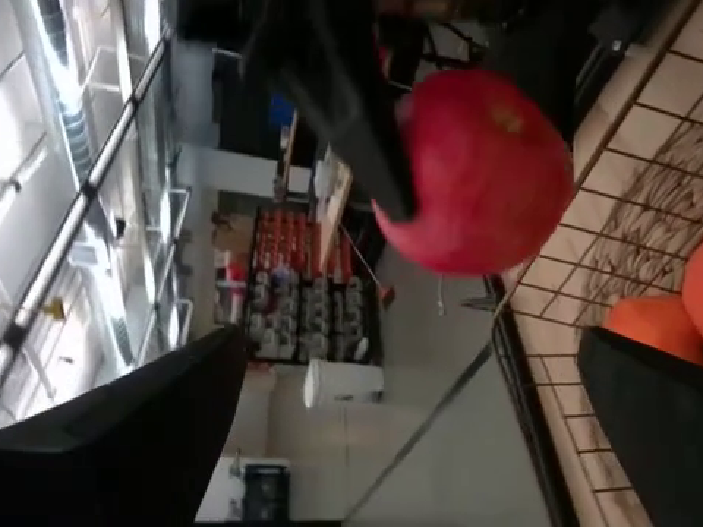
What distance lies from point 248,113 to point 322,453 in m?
3.50

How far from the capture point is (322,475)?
4.87 meters

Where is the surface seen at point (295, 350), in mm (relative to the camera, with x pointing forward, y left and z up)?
(4036, 470, -736)

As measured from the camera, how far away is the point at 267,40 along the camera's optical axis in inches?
6.39

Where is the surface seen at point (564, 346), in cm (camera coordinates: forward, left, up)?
(48.1, -22.3, -8.7)

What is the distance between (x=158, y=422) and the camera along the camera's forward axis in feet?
0.23

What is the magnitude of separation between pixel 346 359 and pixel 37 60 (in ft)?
10.12

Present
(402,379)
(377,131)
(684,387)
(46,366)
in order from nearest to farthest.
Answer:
1. (684,387)
2. (377,131)
3. (402,379)
4. (46,366)

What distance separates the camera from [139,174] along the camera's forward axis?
15.686ft

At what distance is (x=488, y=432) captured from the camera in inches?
85.78

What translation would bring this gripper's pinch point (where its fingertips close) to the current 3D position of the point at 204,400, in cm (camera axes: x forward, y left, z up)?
(-2.3, 4.3, -0.4)

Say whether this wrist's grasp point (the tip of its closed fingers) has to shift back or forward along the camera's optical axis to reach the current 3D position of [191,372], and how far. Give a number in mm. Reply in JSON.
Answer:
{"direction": "back", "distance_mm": 28}

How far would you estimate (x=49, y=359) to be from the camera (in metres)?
4.09

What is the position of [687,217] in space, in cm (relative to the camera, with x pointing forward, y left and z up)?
(34.6, -25.7, 3.5)

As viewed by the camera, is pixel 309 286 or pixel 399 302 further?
pixel 309 286

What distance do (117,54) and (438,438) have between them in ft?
13.82

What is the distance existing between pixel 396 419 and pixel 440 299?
41.93 inches

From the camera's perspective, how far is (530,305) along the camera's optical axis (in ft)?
1.82

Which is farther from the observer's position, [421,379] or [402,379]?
[402,379]

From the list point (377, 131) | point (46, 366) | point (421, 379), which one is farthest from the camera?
point (46, 366)

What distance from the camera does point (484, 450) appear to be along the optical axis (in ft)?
7.22

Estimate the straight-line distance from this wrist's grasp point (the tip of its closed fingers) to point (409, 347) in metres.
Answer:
3.41

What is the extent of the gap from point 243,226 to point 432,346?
2243 mm

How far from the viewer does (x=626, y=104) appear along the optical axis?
0.25m

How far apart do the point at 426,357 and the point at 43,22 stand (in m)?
3.25

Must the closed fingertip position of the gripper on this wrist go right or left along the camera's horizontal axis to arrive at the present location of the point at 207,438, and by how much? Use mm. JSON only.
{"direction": "left", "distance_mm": 43}
